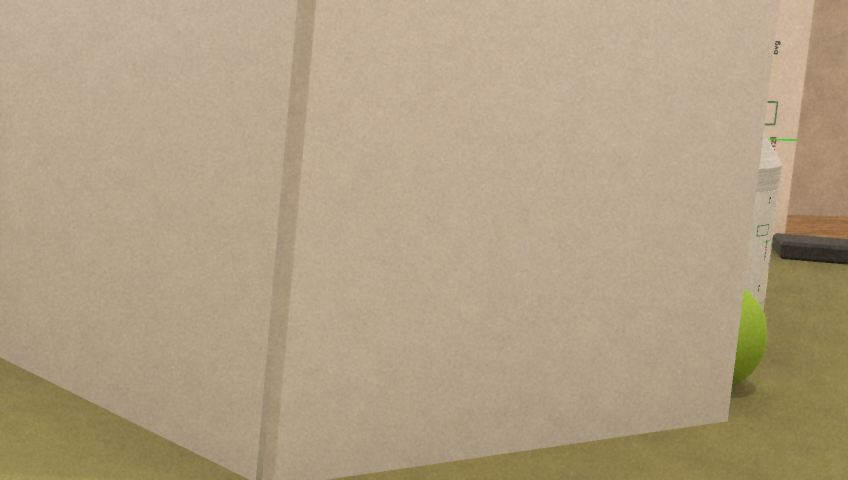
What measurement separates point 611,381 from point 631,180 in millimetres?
98

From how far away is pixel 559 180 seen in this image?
1.216 meters

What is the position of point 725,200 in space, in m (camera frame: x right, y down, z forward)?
(0.147, -0.019, 1.290)

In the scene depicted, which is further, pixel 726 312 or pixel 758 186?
pixel 758 186

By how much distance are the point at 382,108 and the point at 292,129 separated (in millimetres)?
43

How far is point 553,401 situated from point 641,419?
62 millimetres

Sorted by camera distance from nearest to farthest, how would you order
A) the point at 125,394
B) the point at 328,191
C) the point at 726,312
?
1. the point at 328,191
2. the point at 125,394
3. the point at 726,312

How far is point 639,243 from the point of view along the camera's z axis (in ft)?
4.128

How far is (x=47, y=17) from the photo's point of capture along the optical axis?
126.0 centimetres

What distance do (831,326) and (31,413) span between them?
0.538m

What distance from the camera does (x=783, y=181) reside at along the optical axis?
2.149m

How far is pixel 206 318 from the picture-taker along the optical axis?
1.173m

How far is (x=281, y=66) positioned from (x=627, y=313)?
0.785 feet

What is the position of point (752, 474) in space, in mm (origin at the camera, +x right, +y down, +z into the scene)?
(153, 109, 1238)

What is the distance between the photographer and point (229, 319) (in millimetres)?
1159

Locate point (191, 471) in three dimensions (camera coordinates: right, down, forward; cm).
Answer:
(-10.2, 10.1, 115.8)

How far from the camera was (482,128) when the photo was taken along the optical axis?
117.8 cm

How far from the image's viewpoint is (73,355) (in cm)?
125.9

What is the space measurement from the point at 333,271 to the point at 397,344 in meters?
0.054

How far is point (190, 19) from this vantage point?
1169mm

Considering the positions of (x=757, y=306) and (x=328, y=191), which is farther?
(x=757, y=306)

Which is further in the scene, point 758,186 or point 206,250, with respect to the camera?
point 758,186

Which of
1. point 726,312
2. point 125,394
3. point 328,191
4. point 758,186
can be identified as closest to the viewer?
point 328,191
